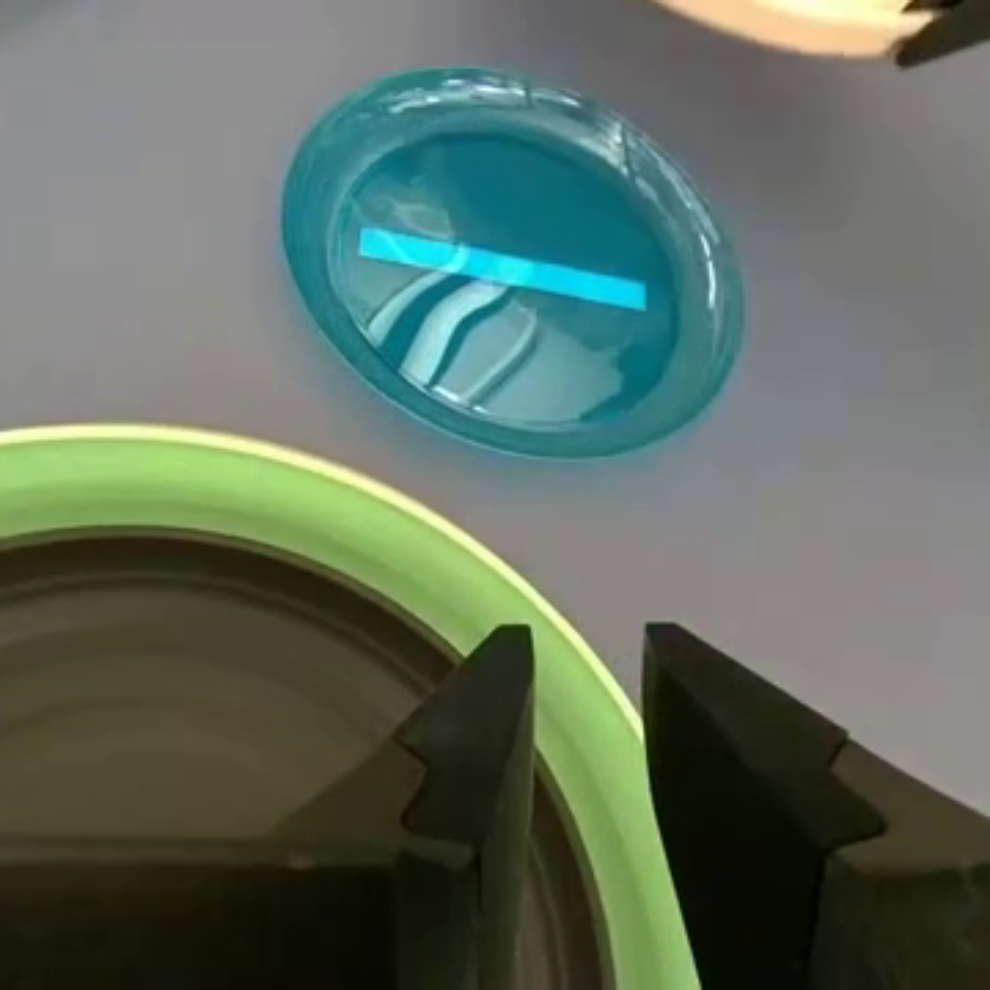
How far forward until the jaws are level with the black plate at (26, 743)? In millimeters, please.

About 77 mm

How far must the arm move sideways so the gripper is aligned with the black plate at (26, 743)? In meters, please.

0.120 m to the left

